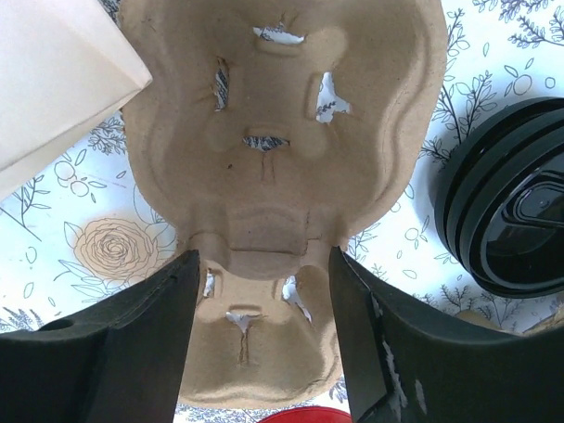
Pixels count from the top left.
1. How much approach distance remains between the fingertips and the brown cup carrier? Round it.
1 centimeter
